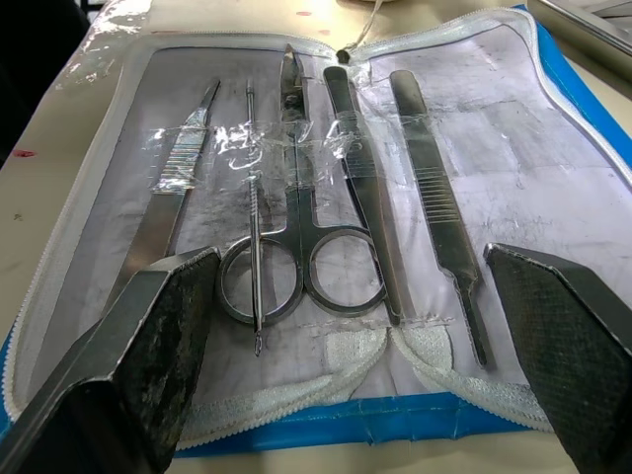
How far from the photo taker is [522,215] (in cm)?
10.3

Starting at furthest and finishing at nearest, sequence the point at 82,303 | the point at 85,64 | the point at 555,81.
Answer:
the point at 85,64
the point at 555,81
the point at 82,303

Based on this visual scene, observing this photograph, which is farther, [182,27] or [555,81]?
[182,27]

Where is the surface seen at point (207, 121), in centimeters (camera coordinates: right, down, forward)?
(-3.8, -4.0, 13.7)

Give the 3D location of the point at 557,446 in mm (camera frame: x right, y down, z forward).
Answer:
(46, 40, 72)

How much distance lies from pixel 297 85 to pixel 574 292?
117 millimetres

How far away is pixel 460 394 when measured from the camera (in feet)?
0.249

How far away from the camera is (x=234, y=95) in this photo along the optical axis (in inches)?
5.80

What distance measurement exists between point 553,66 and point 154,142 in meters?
0.150

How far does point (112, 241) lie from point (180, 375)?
0.050m

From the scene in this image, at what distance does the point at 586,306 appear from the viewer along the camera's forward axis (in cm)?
6.6

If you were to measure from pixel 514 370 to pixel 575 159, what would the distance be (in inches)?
2.89

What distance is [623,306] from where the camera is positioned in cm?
6.5

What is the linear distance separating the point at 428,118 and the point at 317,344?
89mm

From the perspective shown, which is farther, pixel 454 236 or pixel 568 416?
pixel 454 236

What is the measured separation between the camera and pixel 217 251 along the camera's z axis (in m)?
0.098

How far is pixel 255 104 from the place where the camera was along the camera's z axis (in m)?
0.144

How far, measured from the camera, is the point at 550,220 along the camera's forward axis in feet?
0.333

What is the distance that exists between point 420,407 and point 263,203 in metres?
0.066

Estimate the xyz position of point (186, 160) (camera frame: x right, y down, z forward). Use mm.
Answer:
(-41, -24, 123)

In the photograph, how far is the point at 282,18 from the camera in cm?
20.7

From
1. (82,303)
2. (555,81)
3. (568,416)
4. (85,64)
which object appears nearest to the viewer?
(568,416)

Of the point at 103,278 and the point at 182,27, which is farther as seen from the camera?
the point at 182,27
